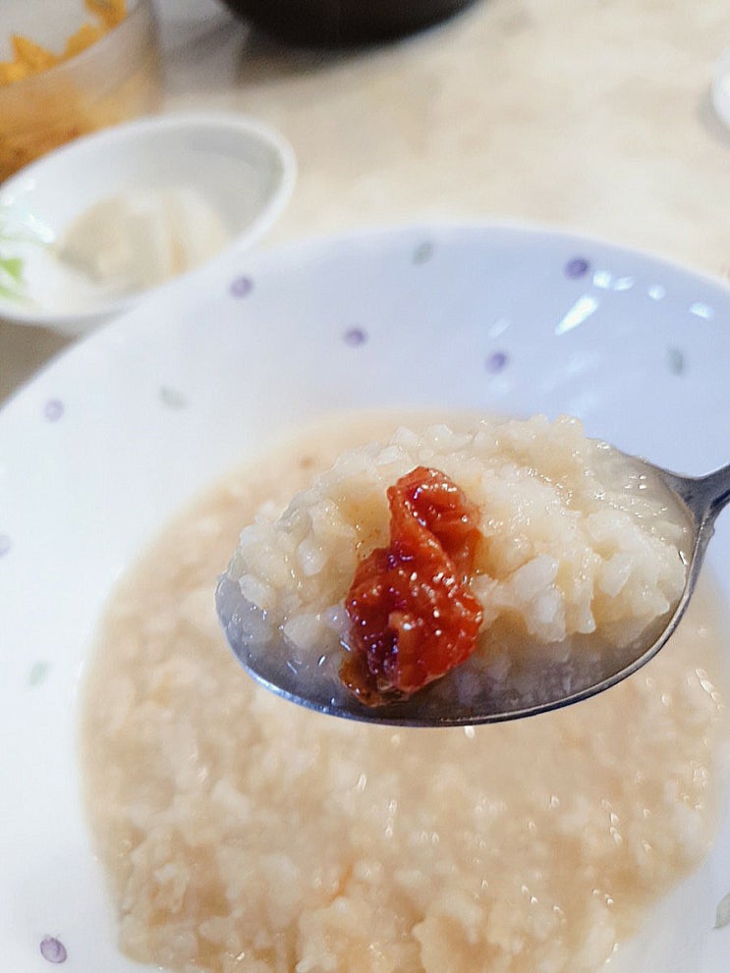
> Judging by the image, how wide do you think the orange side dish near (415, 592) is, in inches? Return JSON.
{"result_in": 0.6}
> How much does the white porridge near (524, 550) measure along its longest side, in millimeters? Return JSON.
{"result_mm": 59}
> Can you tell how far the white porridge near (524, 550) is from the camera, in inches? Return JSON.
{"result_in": 6.5}
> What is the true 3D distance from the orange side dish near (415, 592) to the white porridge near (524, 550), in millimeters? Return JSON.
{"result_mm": 17}
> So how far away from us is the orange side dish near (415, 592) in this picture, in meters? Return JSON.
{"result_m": 0.158}
